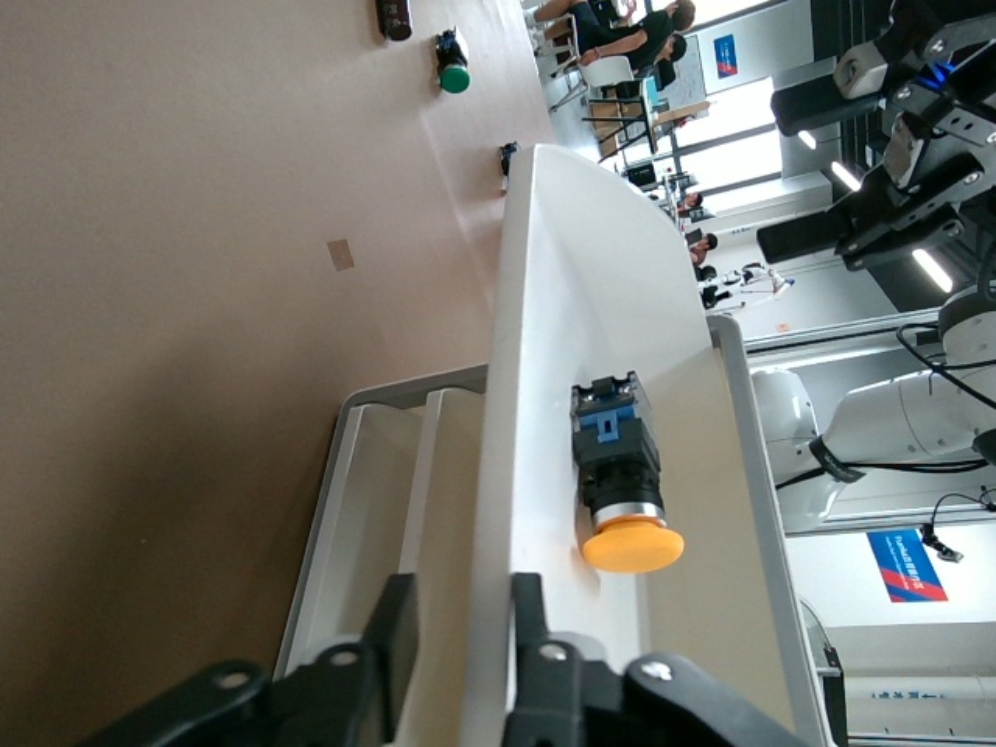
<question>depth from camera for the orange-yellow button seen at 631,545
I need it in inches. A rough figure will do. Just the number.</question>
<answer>9</answer>
